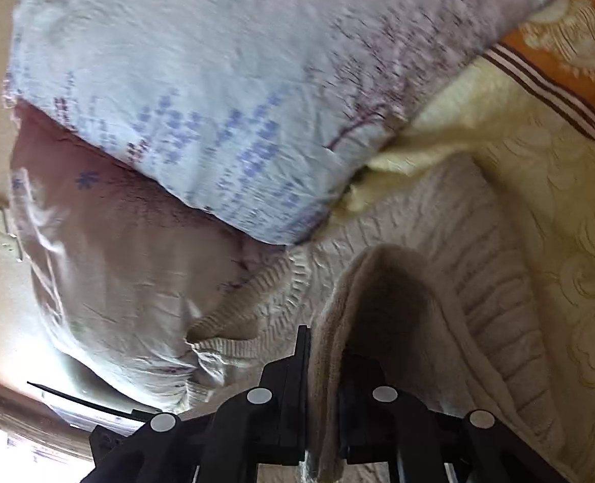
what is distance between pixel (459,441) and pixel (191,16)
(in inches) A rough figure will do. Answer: 8 inches
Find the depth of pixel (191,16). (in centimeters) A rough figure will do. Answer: 13 centimeters
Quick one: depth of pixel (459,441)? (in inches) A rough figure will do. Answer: 2 inches
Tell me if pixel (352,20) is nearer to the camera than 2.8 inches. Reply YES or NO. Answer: NO
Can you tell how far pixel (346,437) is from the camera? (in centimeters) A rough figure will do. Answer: 6 centimeters
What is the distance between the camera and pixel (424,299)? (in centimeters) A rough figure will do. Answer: 11 centimeters
